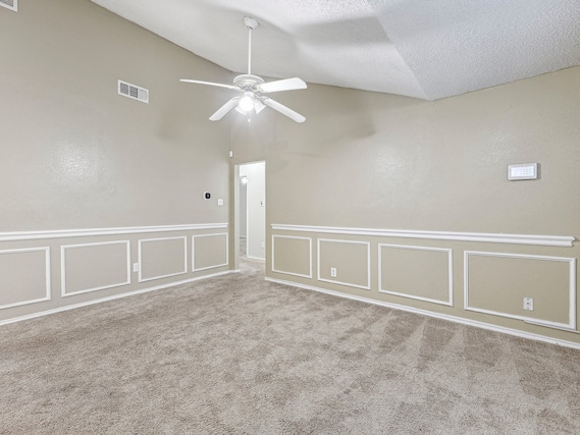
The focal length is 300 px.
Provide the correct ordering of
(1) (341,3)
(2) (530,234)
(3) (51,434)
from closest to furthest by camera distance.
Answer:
(3) (51,434)
(1) (341,3)
(2) (530,234)

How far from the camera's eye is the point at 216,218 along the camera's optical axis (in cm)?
509

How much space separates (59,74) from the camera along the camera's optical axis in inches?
128

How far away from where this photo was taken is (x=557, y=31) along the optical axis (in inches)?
77.8

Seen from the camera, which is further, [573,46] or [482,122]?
[482,122]

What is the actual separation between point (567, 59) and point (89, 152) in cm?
475

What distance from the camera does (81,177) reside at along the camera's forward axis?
136 inches

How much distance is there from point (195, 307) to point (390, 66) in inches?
128

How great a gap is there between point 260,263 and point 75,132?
13.1 feet

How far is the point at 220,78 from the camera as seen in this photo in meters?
5.03

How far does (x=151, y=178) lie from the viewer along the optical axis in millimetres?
4155

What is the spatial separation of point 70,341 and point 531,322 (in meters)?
4.10

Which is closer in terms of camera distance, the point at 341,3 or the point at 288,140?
the point at 341,3

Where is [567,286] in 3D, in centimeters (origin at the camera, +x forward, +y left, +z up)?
(259, -236, -59)

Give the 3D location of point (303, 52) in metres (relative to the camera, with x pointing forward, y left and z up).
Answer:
(3.08, -0.13, 1.71)

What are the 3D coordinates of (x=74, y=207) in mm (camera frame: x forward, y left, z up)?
(3415, 2529, 120)

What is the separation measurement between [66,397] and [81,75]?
3.39 metres

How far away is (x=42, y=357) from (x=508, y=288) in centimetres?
406

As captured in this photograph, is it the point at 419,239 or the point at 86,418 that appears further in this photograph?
the point at 419,239

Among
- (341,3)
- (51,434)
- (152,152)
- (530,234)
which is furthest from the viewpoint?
(152,152)

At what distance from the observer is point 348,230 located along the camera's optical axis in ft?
12.9

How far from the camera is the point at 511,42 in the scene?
6.92 ft

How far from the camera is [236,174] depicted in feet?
17.6
